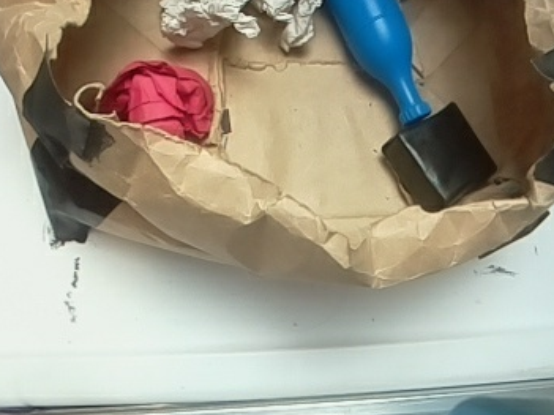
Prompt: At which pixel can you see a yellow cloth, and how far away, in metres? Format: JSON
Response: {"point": null, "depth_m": null}

Prompt: How far is the box at 439,155 from where the picture was taken? Use metres. Format: JSON
Response: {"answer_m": 0.287}

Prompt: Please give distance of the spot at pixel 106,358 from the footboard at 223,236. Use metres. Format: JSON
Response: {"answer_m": null}

